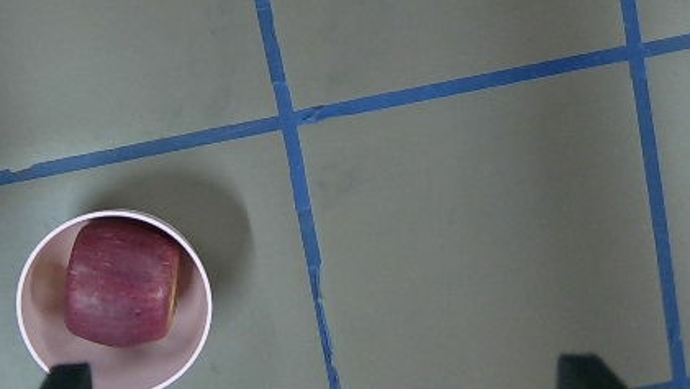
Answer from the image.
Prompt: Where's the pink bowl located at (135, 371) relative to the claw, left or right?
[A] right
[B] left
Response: B

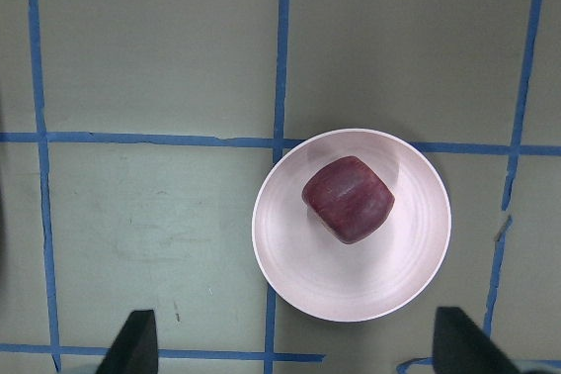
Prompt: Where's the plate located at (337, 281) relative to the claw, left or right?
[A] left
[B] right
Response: B

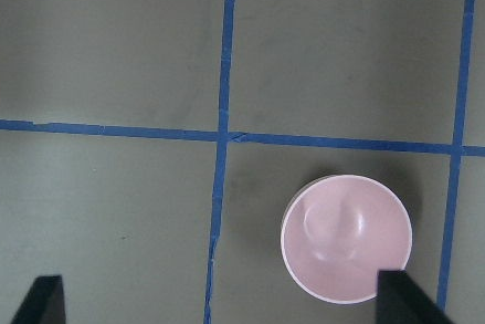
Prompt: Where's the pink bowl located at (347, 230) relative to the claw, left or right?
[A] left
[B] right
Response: B

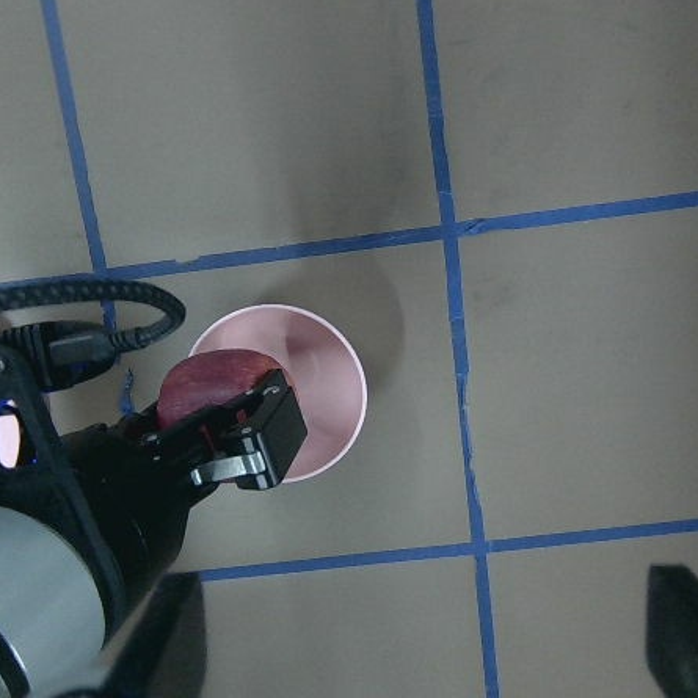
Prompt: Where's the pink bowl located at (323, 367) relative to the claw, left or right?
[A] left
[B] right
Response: A

